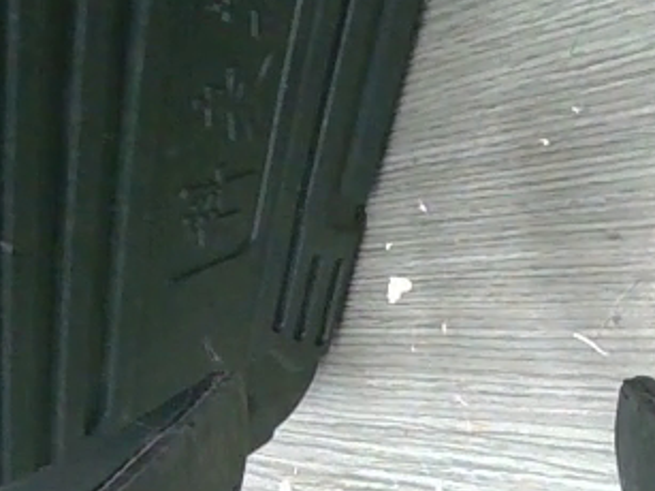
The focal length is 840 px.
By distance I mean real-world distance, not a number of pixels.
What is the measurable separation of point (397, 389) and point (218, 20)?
13.3 centimetres

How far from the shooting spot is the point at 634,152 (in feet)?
0.601

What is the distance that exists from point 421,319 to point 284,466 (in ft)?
0.322

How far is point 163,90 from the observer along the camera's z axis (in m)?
0.160

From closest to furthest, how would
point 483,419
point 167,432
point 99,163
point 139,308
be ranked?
point 167,432 → point 99,163 → point 139,308 → point 483,419

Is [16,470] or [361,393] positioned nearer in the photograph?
[16,470]

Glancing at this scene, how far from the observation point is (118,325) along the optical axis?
17.3 centimetres

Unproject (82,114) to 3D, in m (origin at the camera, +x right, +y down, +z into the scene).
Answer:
(-0.040, -0.022, 0.147)

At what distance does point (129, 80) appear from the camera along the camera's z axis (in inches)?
6.01

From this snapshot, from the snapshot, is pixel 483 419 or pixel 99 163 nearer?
pixel 99 163

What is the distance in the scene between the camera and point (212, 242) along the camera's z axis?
0.634 feet

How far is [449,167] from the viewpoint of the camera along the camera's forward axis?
8.84 inches

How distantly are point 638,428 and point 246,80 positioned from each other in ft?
0.345

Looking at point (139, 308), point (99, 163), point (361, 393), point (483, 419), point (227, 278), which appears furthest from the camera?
point (361, 393)

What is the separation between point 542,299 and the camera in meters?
0.209

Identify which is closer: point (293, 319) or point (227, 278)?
point (227, 278)

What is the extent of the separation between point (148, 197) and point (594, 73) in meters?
0.101

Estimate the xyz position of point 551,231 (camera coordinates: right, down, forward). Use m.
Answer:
(0.056, -0.003, 0.203)

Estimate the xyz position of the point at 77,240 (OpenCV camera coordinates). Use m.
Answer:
(-0.044, -0.001, 0.158)

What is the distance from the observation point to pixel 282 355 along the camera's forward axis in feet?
0.802

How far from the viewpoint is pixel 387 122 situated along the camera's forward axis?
9.08 inches

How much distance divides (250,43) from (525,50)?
68mm

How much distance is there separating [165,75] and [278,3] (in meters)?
0.032
